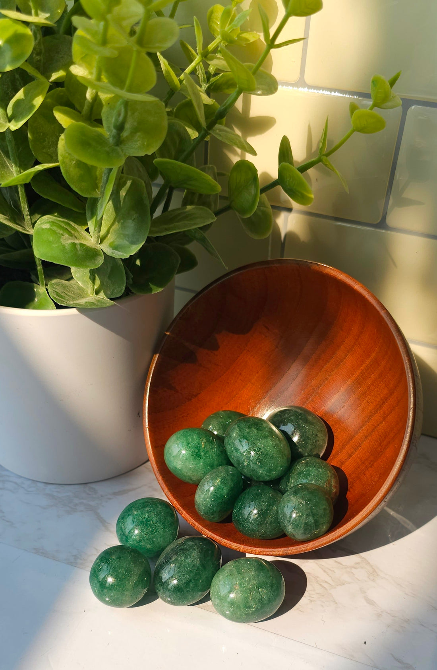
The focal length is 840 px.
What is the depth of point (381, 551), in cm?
36.0
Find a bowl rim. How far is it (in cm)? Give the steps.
Location: (405, 441)
Opposite edges: (281, 554), (339, 270)
Size in the image = √((339 − 281)² + (554 − 270)²) = 290 px
Actual size ≈ 11.1 cm
Distance = focal length × actual size / size in the image = 840 × 11.1 / 290 = 32.2 cm
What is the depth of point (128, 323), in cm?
34.6
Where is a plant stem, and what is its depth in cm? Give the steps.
Location: (23, 199)
Opposite edges: (7, 128), (43, 287)
Size in the image = √((43 − 7)² + (287 − 128)²) = 163 px
Actual size ≈ 6.2 cm
Distance = focal length × actual size / size in the image = 840 × 6.2 / 163 = 32.0 cm
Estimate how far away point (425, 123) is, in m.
0.360
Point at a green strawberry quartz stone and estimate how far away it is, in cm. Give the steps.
Location: (248, 590)
Opposite edges: (211, 597), (284, 583)
Size in the image = √((284 − 211)² + (597 − 583)²) = 74 px
Actual size ≈ 2.8 cm
Distance = focal length × actual size / size in the image = 840 × 2.8 / 74 = 31.8 cm
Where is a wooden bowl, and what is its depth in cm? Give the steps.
Location: (282, 368)
Opposite edges: (168, 331), (419, 434)
Size in the image = √((419 − 168)² + (434 − 331)²) = 271 px
Actual size ≈ 12.2 cm
Distance = focal length × actual size / size in the image = 840 × 12.2 / 271 = 37.8 cm
